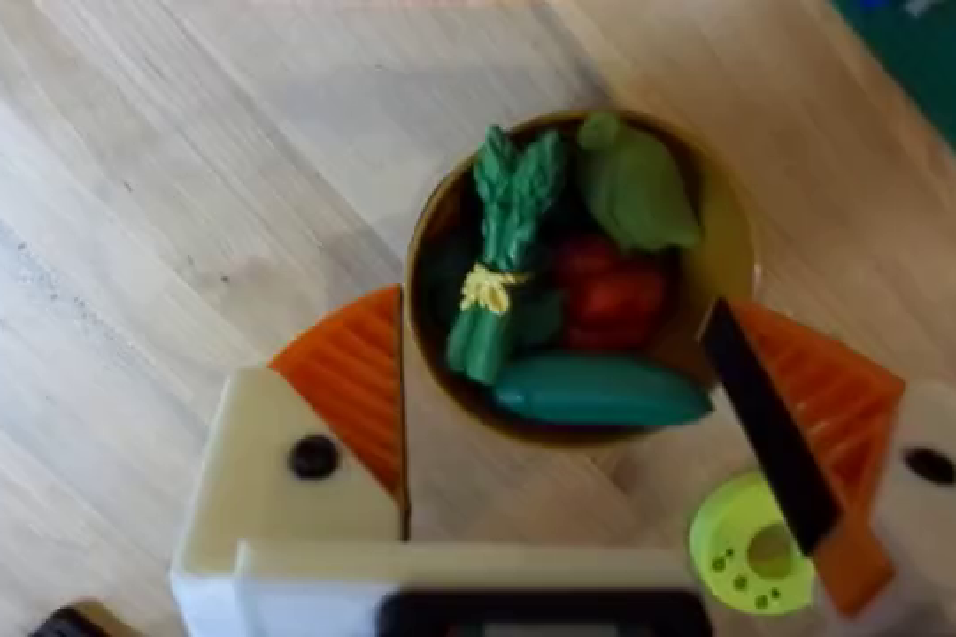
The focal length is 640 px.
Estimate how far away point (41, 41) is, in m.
0.34
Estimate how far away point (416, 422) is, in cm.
37.5
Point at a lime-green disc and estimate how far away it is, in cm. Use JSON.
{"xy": [751, 565], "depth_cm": 37.9}
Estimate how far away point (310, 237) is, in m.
0.36
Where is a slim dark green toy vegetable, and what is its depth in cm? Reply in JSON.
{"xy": [516, 176], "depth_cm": 26.4}
